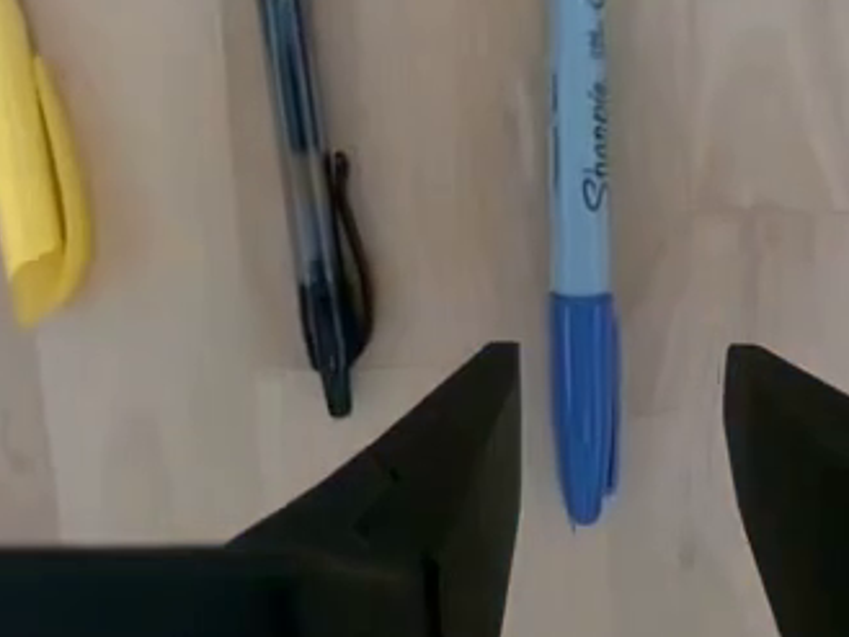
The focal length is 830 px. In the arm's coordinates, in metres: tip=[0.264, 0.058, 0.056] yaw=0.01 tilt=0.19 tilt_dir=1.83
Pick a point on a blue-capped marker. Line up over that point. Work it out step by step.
Blue-capped marker: at (581, 292)
Spot straight below the gripper: (606, 277)
Error right in the picture: about -0.005 m
Error up in the picture: about -0.003 m
Picture right, in the arm's axes = (cos(yaw), sin(yaw)) = (cos(0.01), sin(0.01)) = (1.000, 0.010)
Picture up, in the arm's axes = (-sin(yaw), cos(yaw)) = (-0.010, 1.000)
Move = error right * picture right + error up * picture up = -0.005 * (1.000, 0.010) + (-0.003) * (-0.010, 1.000) = (-0.005, -0.003) m
Target = tip + move = (0.264, 0.058) + (-0.005, -0.003) = (0.259, 0.055) m
Length of the move = sqrt((-0.005)^2 + (-0.003)^2) = 0.006 m
Lined up already (within 0.02 m)? 0.006 < 0.02, so yes
